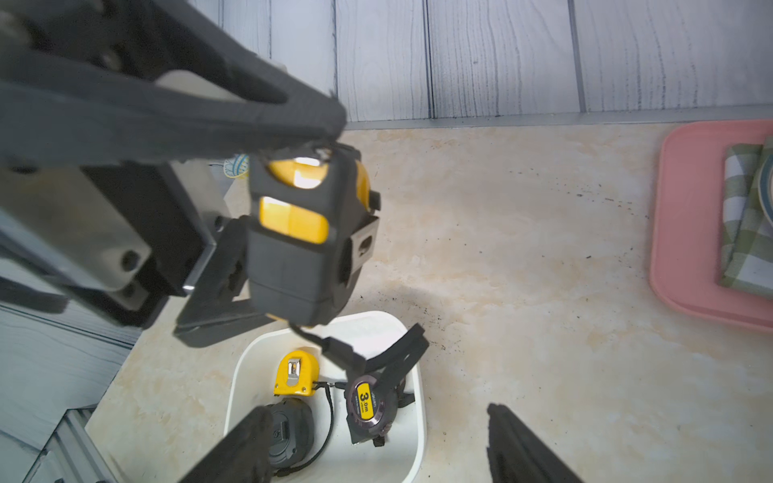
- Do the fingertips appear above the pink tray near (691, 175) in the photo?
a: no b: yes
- a
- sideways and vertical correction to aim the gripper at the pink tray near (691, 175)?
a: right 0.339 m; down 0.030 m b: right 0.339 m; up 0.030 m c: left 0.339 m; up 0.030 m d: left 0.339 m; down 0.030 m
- b
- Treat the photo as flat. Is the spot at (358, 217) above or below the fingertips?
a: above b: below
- a
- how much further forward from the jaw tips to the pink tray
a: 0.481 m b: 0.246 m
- b
